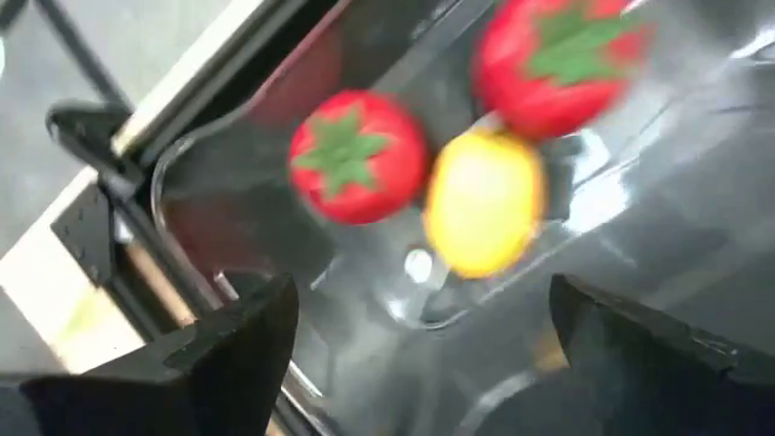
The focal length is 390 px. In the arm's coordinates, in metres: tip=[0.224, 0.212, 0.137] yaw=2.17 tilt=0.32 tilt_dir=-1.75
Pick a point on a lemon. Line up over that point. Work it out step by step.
Lemon: at (486, 202)
Going straight down, the gripper lands at: (451, 239)
Offset right in the image ≈ 0.015 m
Offset up in the image ≈ 0.017 m
Image right, in the arm's axes = (cos(yaw), sin(yaw)) = (cos(2.17), sin(2.17)) = (-0.564, 0.826)
Image up, in the arm's axes = (-sin(yaw), cos(yaw)) = (-0.826, -0.564)
Move = offset right * image right + offset up * image up = 0.015 * (-0.564, 0.826) + 0.017 * (-0.826, -0.564) = (-0.023, 0.003) m
Goal = tip + move = (0.224, 0.212) + (-0.023, 0.003) = (0.201, 0.215) m
Distance to move = sqrt((-0.023)^2 + 0.003^2) = 0.023 m
Lined up before the move (within 0.02 m)? 0.023 >= 0.02, so no
